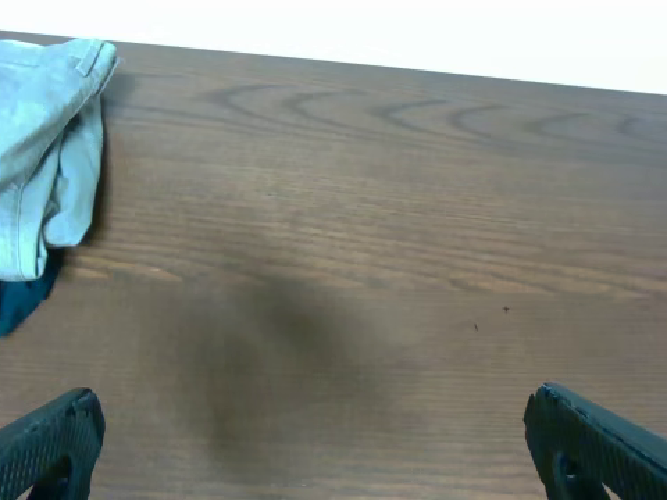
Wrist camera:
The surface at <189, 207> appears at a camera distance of 426 millimetres.
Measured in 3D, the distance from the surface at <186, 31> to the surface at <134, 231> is 304 millimetres.
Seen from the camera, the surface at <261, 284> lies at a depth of 391 millimetres.
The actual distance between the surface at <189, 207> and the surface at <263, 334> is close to 148 millimetres.
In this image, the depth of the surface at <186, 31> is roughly 560 millimetres.
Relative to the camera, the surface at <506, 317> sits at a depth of 409 millimetres.
